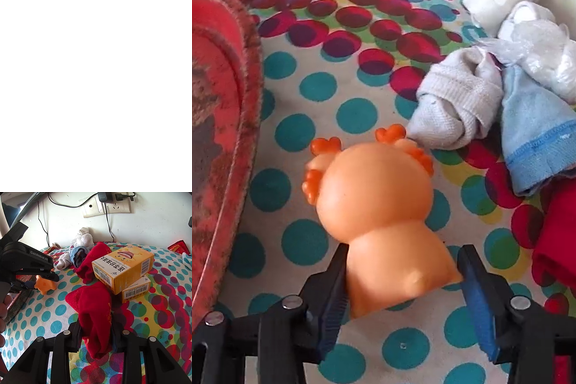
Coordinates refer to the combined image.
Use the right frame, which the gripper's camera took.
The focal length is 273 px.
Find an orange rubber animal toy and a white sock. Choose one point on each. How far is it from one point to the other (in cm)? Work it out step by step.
Orange rubber animal toy: at (378, 207), depth ~ 10.1 cm
White sock: at (459, 102), depth ~ 14.1 cm
Offset across the image ~ 6.5 cm
Depth offset = 14.1 - 10.1 = 4.0 cm
Total distance = sqrt(offset across the image**2 + depth offset**2) = sqrt(6.5**2 + 4.0**2) = 7.6 cm
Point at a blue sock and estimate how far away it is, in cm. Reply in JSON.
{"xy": [543, 141], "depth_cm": 12.8}
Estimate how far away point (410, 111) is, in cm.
16.9
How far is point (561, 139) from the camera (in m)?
0.12
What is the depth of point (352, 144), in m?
0.15
